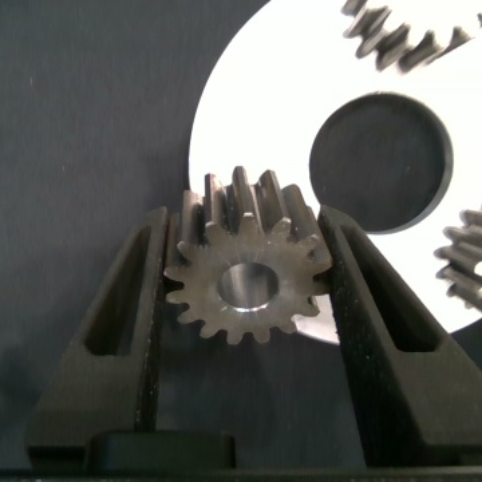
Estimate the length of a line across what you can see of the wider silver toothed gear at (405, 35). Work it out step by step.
True size ≈ 3.8 cm
Edge pixels: (346, 35), (474, 35)
Size in pixels = 474 - 346 = 128 px
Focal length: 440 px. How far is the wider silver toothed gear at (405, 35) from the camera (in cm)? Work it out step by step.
Distance from the camera = focal length × true size / size in pixels = 440 × 3.8 / 128 = 13.1 cm
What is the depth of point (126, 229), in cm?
17.6
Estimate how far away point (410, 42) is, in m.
0.124
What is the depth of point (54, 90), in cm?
17.0
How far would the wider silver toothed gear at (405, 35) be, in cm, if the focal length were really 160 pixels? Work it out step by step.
Distance from the camera = focal length × true size / size in pixels = 160 × 3.8 / 128 = 4.8 cm
